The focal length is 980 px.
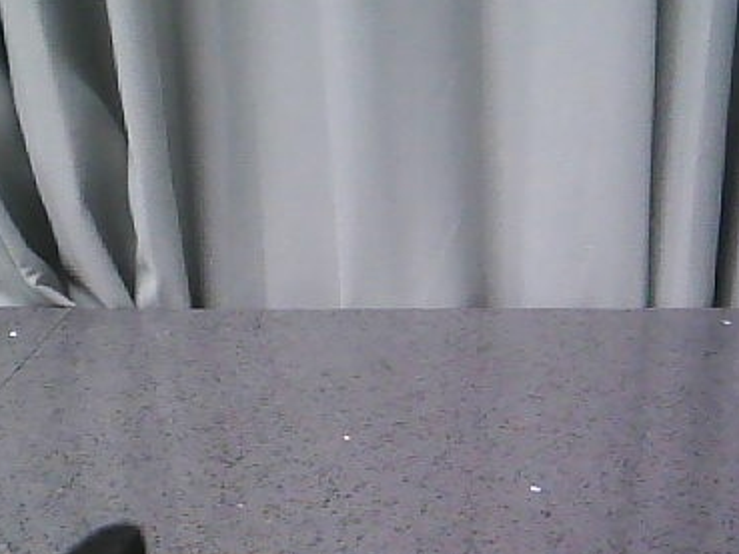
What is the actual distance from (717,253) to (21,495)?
1.653 ft

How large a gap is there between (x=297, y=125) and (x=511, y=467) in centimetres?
31.8

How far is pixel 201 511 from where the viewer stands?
50.8 centimetres

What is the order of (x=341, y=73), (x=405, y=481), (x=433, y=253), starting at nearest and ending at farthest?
(x=405, y=481) → (x=341, y=73) → (x=433, y=253)

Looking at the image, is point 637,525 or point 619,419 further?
point 619,419

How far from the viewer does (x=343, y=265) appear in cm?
74.1

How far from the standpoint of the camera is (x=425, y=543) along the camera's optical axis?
1.545 feet

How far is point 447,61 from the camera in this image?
687 mm

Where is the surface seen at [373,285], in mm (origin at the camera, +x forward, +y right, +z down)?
(744, 3, 6)

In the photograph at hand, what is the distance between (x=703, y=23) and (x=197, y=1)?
348mm

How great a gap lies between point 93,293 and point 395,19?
304mm

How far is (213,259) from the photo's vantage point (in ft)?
2.533

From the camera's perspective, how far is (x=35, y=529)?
501 mm

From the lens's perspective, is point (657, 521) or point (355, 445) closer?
point (657, 521)

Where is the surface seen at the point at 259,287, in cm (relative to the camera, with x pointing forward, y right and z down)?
(78.3, -8.6, 0.8)

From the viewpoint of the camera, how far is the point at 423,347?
67.9cm

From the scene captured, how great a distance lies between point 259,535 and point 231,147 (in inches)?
13.75

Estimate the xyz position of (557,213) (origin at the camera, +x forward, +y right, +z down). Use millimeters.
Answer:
(716, 139, -48)

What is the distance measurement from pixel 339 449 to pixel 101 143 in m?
0.303

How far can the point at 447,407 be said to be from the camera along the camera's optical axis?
0.598 meters

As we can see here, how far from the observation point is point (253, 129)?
743 mm

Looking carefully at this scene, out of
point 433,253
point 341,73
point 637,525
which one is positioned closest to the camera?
point 637,525

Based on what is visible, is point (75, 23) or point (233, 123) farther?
point (233, 123)
